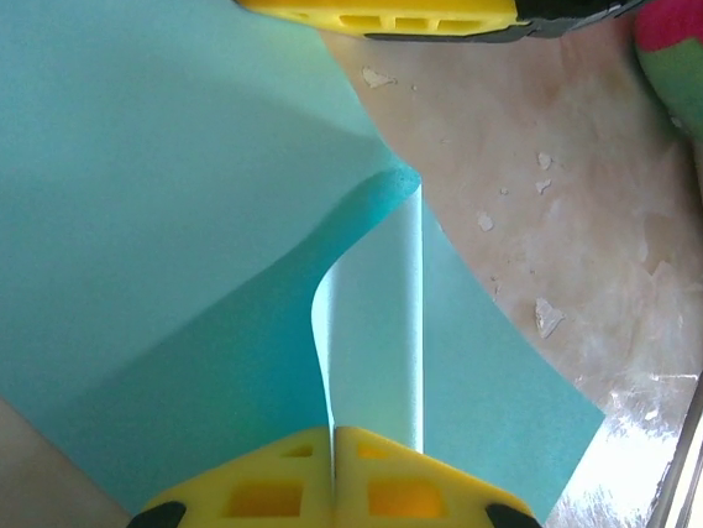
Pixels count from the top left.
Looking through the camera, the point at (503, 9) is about 10.3 centimeters away.
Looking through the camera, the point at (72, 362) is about 7.7 centimeters away.
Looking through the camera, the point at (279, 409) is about 9.7 centimeters away.
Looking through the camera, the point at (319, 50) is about 12.0 centimeters away.
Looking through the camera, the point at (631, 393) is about 20.1 centimeters away.
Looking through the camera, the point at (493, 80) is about 16.7 centimeters away.
